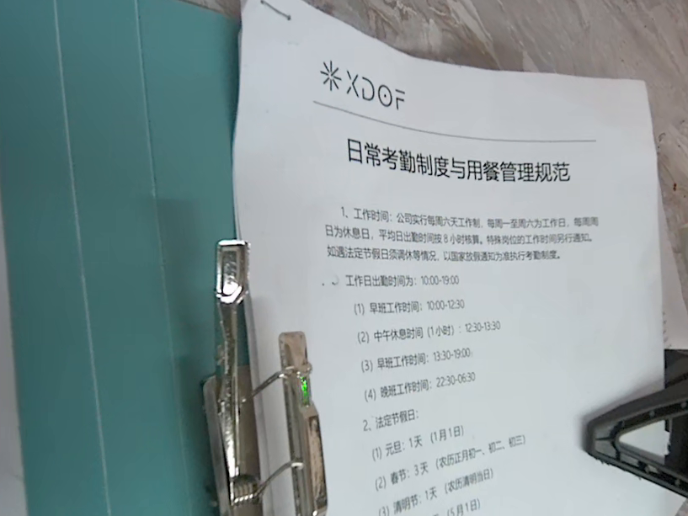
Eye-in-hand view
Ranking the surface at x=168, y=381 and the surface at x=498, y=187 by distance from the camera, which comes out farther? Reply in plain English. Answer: the surface at x=498, y=187
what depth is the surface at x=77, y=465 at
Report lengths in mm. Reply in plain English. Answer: It's roughly 143 mm from the lens.
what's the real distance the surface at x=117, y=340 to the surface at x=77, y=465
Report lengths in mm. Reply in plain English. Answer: It's about 30 mm.
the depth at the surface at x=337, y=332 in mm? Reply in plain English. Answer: Somewhere near 197 mm.
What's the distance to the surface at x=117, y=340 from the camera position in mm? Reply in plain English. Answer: The depth is 155 mm.
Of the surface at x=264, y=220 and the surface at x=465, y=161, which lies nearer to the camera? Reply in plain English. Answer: The surface at x=264, y=220 sits closer.
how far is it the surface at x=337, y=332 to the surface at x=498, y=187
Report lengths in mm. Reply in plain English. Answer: Around 121 mm, point to point.
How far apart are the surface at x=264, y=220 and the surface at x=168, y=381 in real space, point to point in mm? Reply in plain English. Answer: Approximately 54 mm.
